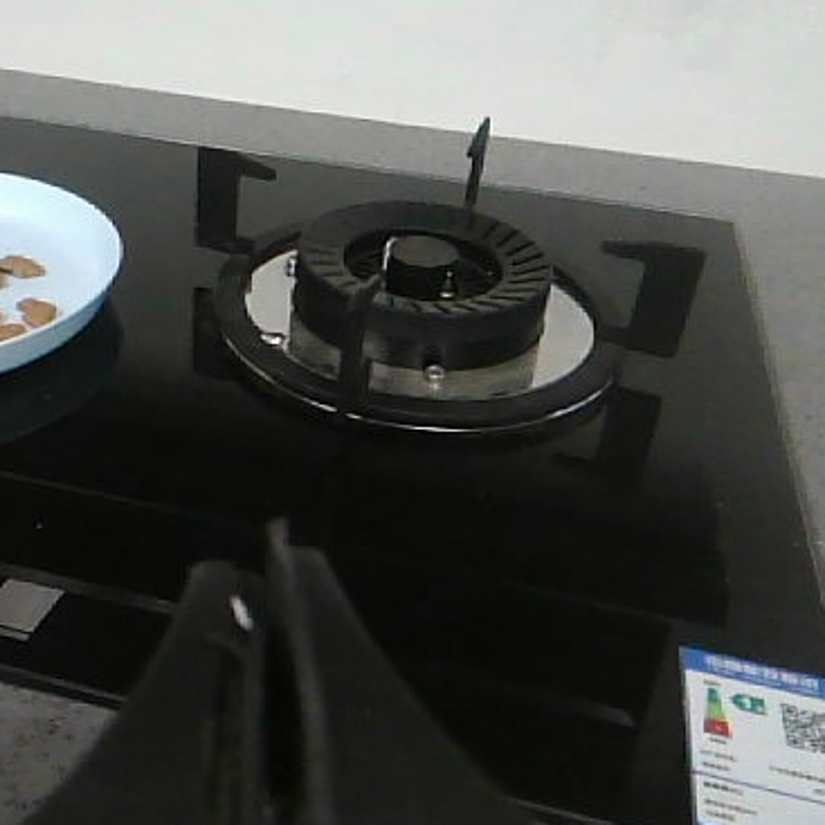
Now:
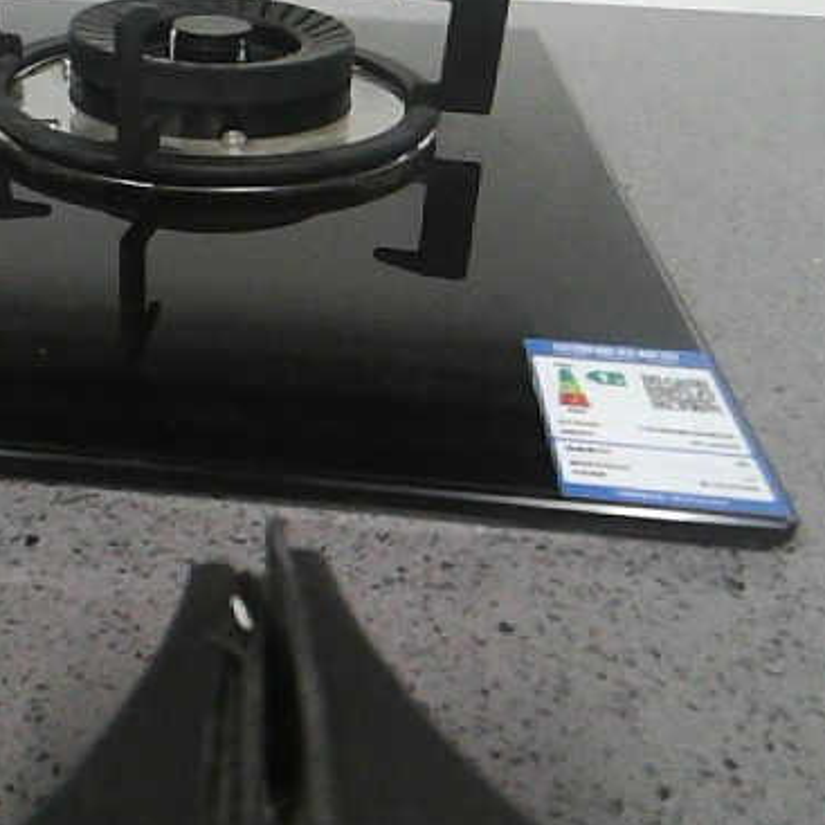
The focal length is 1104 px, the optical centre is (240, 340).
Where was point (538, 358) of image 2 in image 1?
[690, 673]
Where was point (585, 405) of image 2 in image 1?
[726, 735]
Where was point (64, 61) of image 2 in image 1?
[288, 257]
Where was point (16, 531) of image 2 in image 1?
hidden
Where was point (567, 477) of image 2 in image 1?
[701, 818]
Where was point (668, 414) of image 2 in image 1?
[800, 754]
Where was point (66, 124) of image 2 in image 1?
[289, 341]
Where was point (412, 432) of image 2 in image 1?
[571, 744]
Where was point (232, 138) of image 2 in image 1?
[433, 373]
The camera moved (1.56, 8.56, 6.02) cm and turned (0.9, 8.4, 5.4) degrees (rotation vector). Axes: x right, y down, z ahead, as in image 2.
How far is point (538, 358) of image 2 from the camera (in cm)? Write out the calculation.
Same point in image 1: (690, 673)
Lens distortion: small
Without the rotation = (690, 673) rotated by (-0.9, -8.4, -5.4) degrees = (541, 641)
Parallax in y = 641 − 358 = 283 px
Pixels from centre = 641 − 340 = 301 px
Depth = (focal length × move down − pixels from centre × move ahead) ÷ parallax = (1104 × 8.56 − 301 × 6.02) ÷ 283 = (9450.24 − 1812.02) ÷ 283 = 7638.22 ÷ 283 = 27.0 cm
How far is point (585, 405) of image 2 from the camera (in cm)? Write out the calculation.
Same point in image 1: (726, 735)
Lens distortion: small
Without the rotation = (726, 735) rotated by (-0.9, -8.4, -5.4) degrees = (579, 695)
Parallax in y = 695 − 405 = 290 px
Pixels from centre = 695 − 340 = 355 px
Depth = (focal length × move down − pixels from centre × move ahead) ÷ parallax = (1104 × 8.56 − 355 × 6.02) ÷ 290 = (9450.24 − 2137.1) ÷ 290 = 7313.14 ÷ 290 = 25.2 cm
